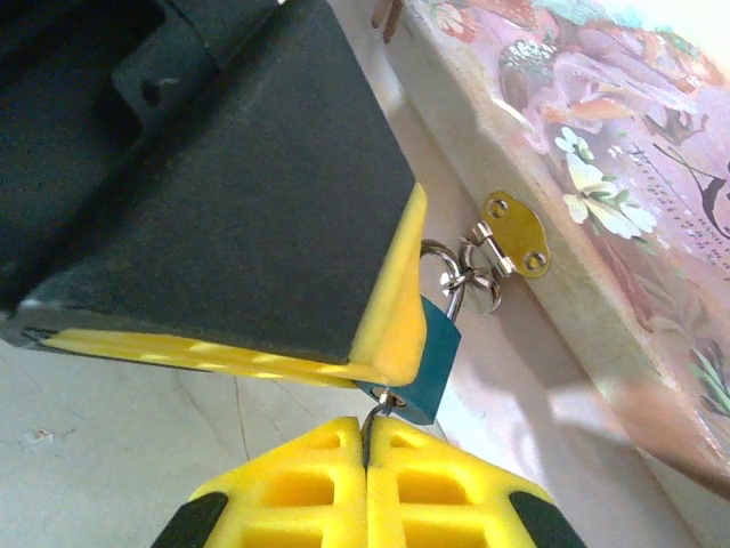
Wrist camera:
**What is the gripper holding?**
It is holding a thin metal piece, apparently a key, at the bottom of a teal padlock.

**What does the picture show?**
A yellow-fingered gripper is at a teal padlock hanging from the metal clasp of a flower-decorated box, with a large black and yellow object beside it.

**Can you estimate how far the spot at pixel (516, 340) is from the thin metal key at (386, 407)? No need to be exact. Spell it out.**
forty-one millimetres

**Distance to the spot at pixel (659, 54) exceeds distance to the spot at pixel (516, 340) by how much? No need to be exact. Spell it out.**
sixty-one millimetres

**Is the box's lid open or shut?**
The lid of the decorated box appears to be shut.

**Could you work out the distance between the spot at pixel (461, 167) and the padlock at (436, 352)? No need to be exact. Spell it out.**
forty-eight millimetres

